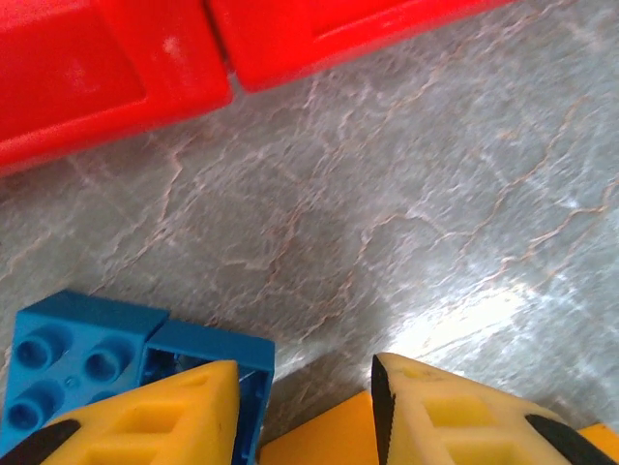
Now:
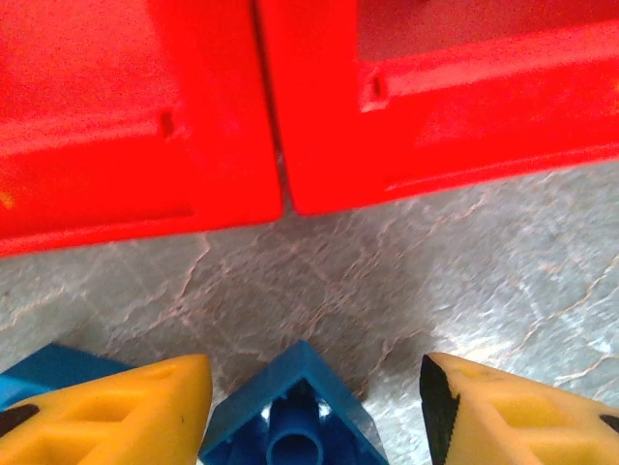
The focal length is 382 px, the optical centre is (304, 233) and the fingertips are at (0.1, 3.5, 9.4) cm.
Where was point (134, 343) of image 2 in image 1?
[128, 271]
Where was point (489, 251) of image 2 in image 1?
[447, 127]
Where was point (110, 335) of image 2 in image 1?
[104, 268]
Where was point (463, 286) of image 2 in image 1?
[428, 165]
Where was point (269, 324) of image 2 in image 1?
[250, 232]
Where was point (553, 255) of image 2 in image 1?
[508, 121]
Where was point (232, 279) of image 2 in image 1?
[208, 194]
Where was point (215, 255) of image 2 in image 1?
[187, 174]
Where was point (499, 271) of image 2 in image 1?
[460, 146]
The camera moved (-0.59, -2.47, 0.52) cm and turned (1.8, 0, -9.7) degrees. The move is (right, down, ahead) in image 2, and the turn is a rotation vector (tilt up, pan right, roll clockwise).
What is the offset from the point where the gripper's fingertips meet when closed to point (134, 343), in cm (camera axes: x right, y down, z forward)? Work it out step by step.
Same point in image 1: (128, 271)
Lens distortion: small
Without the rotation = (128, 271) rotated by (-1.8, 0, 9.7) degrees = (123, 253)
Shift in y = 253 - 343 = -90 px
Pixels from centre = 253 - 233 = 20 px
Depth = (focal length * move down - pixels from centre * move ahead) / shift = (382 * (-2.47) - 20 * 0.52) / (-90) = (-943.54 - 10.4) / (-90) = -953.94 / (-90) = 10.6 cm
Right of the camera = (x - centre x) * depth / focal length = (134 - 304) * 10.6 / 382 = -4.7 cm
Down from the camera = (y - centre y) * depth / focal length = (343 - 233) * 10.6 / 382 = 3.1 cm
From the fingertips = (right, down, depth) - fingertips = (-4.7, 3.1, 10.6) - (0.1, 3.5, 9.4) = (-4.8, -0.4, 1.2) cm
Is that point where the fingertips would close? maybe
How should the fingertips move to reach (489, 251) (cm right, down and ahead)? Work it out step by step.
Same point in image 1: (447, 127)
Lens distortion: small
Without the rotation = (447, 127) rotated by (-1.8, 0, 9.7) degrees = (461, 165)
Shift in y = 165 - 251 = -86 px
Pixels from centre = 165 - 233 = -68 px
Depth = (focal length * move down - pixels from centre * move ahead) / shift = (382 * (-2.47) - (-68) * 0.52) / (-86) = (-943.54 - (-35.36)) / (-86) = -908.18 / (-86) = 10.6 cm
Right of the camera = (x - centre x) * depth / focal length = (489 - 304) * 10.6 / 382 = 5.1 cm
Down from the camera = (y - centre y) * depth / focal length = (251 - 233) * 10.6 / 382 = 0.5 cm
From the fingertips = (right, down, depth) - fingertips = (5.1, 0.5, 10.6) - (0.1, 3.5, 9.4) = (5.0, -3.0, 1.2) cm
Is that point where the fingertips would close? no
